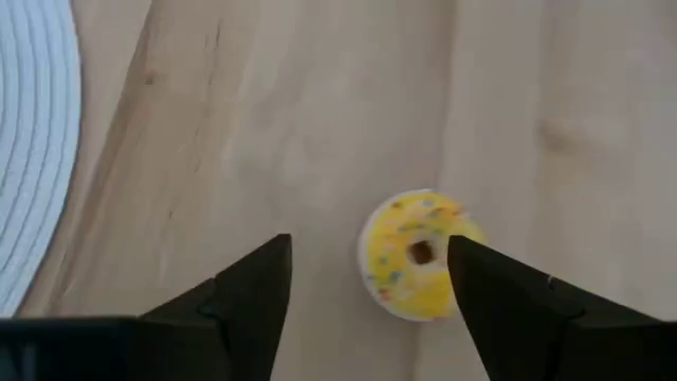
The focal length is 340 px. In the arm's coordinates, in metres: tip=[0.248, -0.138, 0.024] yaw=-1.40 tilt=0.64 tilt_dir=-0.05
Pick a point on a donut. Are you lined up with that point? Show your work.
Donut: pixel (415, 221)
Where the gripper would land if lowered straight down: (360, 259)
Offset right in the picture ≈ 0.022 m
Offset up in the picture ≈ 0.015 m
Picture right, in the arm's axes = (cos(yaw), sin(yaw)) = (cos(-1.40), sin(-1.40)) = (0.170, -0.985)
Picture up, in the arm's axes = (-sin(yaw), cos(yaw)) = (0.985, 0.170)
Move = offset right * picture right + offset up * picture up = 0.022 * (0.170, -0.985) + 0.015 * (0.985, 0.170) = (0.019, -0.019) m
Goal = tip + move = (0.248, -0.138) + (0.019, -0.019) = (0.267, -0.157) m
Length of the move = sqrt(0.019^2 + (-0.019)^2) = 0.027 m
Lined up (within 0.02 m)? 0.027 >= 0.02, so no
